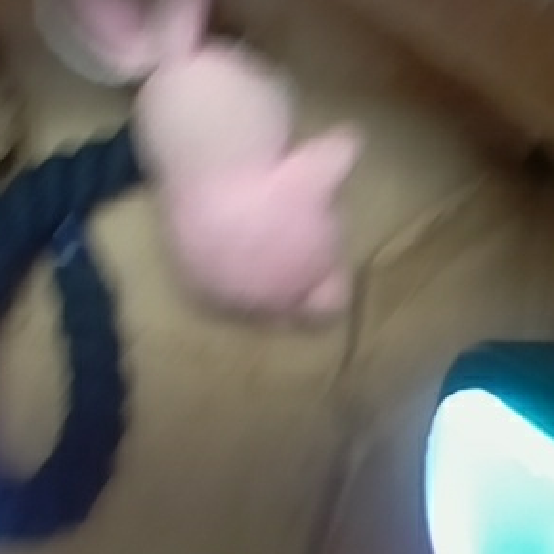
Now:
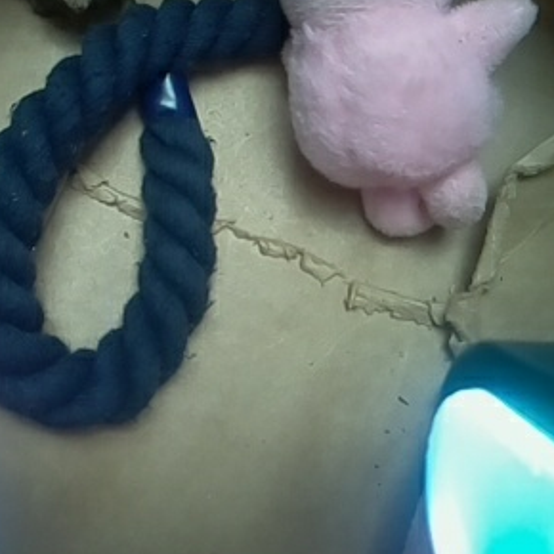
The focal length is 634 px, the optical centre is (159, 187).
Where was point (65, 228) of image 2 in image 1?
[4, 362]
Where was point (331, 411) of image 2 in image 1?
[254, 475]
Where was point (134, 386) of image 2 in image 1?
[80, 498]
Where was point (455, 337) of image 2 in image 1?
[349, 398]
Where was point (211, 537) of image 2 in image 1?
out of view
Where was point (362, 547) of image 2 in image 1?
out of view
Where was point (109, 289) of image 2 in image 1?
[51, 408]
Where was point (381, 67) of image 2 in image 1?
[231, 223]
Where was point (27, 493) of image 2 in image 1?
out of view
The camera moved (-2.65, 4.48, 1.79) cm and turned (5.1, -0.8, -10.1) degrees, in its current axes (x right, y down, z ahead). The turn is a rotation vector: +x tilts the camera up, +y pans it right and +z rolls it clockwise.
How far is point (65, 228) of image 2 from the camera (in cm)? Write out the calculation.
Same point in image 1: (4, 362)
Lens distortion: small
With the camera's turn undone = (4, 362) rotated by (-5.1, 0.8, 10.1) degrees = (-25, 393)
Disparity in y = 393 − 228 = 165 px
Pixels from centre = 393 − 187 = 206 px
Depth = (focal length × move down − pixels from centre × move ahead) ÷ disparity = (634 × 4.48 − 206 × 1.79) ÷ 165 = (2840.32 − 368.74) ÷ 165 = 2471.58 ÷ 165 = 15.0 cm
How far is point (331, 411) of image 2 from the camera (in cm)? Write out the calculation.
Same point in image 1: (254, 475)
Lens distortion: small
With the camera's turn undone = (254, 475) rotated by (-5.1, 0.8, 10.1) degrees = (208, 560)
Disparity in y = 560 − 411 = 149 px
Pixels from centre = 560 − 187 = 373 px
Depth = (focal length × move down − pixels from centre × move ahead) ÷ disparity = (634 × 4.48 − 373 × 1.79) ÷ 149 = (2840.32 − 667.67) ÷ 149 = 2172.65 ÷ 149 = 14.6 cm
